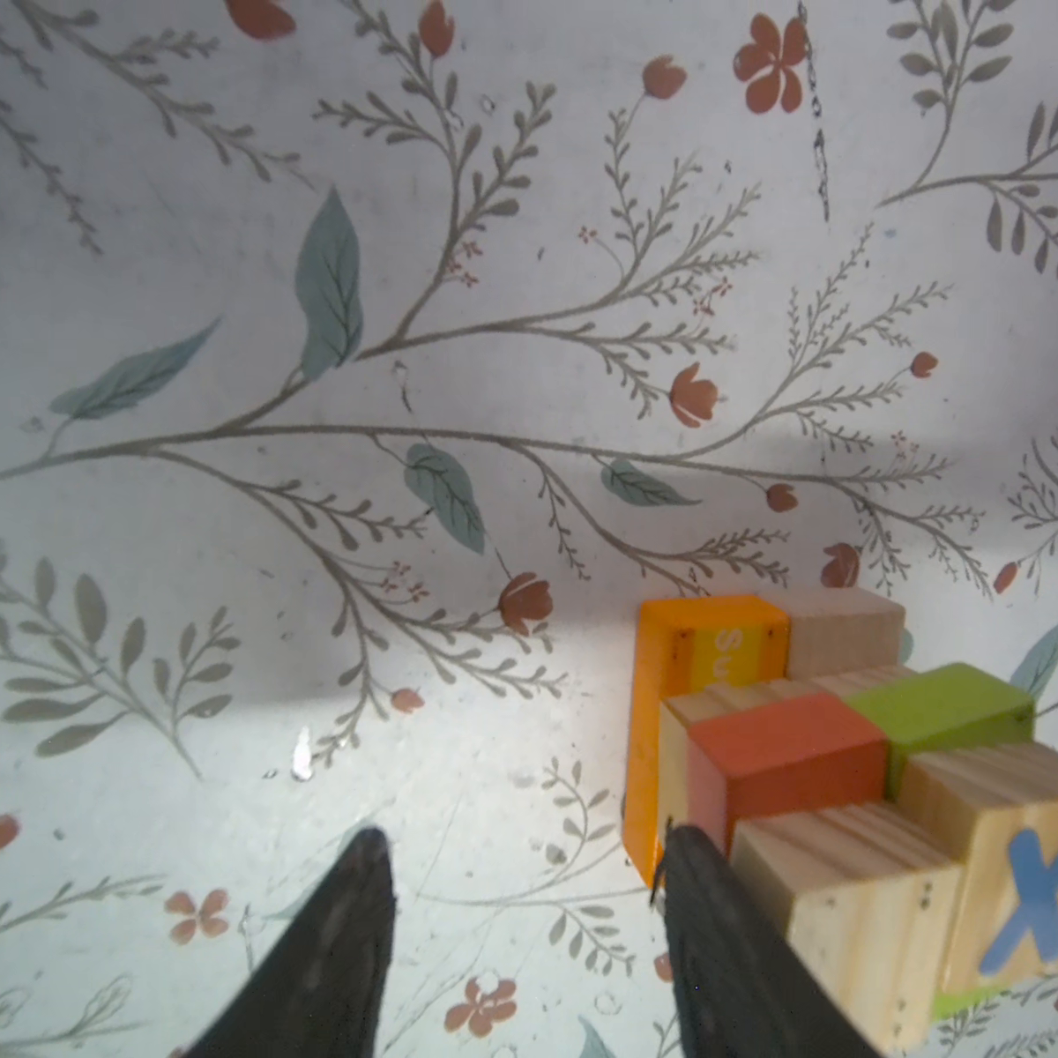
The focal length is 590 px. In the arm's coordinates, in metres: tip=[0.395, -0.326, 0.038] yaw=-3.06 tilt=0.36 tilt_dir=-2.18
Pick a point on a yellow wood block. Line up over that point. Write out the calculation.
Yellow wood block: pixel (1010, 806)
Going straight down, the gripper lands at: (490, 741)
Error right in the image ≈ 0.067 m
Error up in the image ≈ 0.013 m, ignoring height (the point only appears below the landing spot because of the viewpoint)
Image right, in the arm's axes = (cos(yaw), sin(yaw)) = (cos(-3.06), sin(-3.06)) = (-0.997, -0.082)
Image up, in the arm's axes = (-sin(yaw), cos(yaw)) = (0.082, -0.997)
Move = error right × image right + error up × image up = 0.067 × (-0.997, -0.082) + 0.013 × (0.082, -0.997) = (-0.066, -0.018) m
New position = tip + move = (0.395, -0.326) + (-0.066, -0.018) = (0.329, -0.344) m
Distance to move = √((-0.066)² + (-0.018)²) = 0.068 m
Lined up before moving (within 0.02 m)? 0.068 ≥ 0.02, so no
